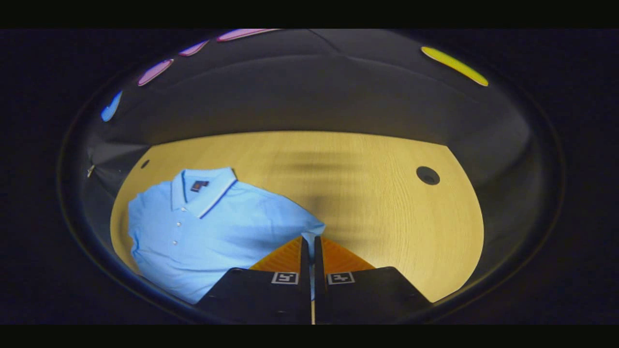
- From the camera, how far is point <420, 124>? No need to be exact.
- about 26 cm
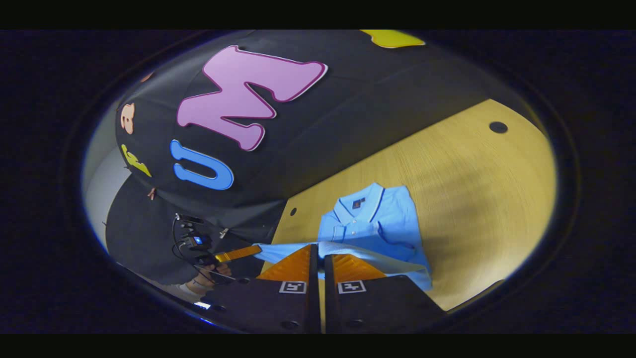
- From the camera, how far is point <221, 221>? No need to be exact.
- about 67 cm
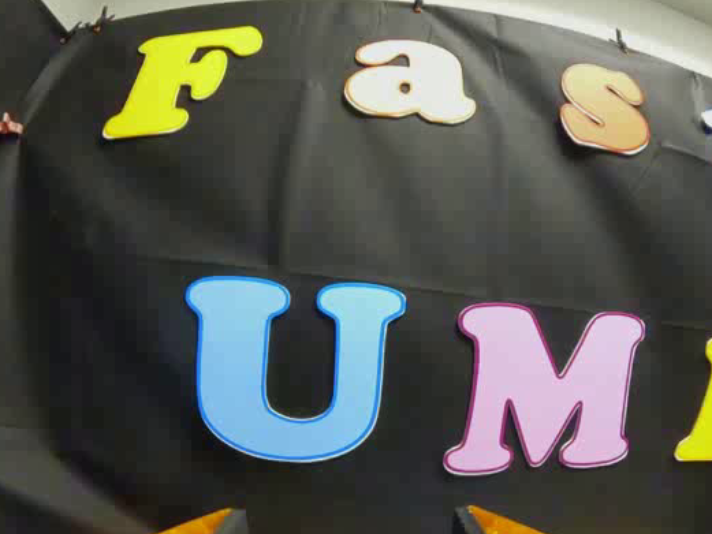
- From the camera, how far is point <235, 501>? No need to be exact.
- about 61 cm
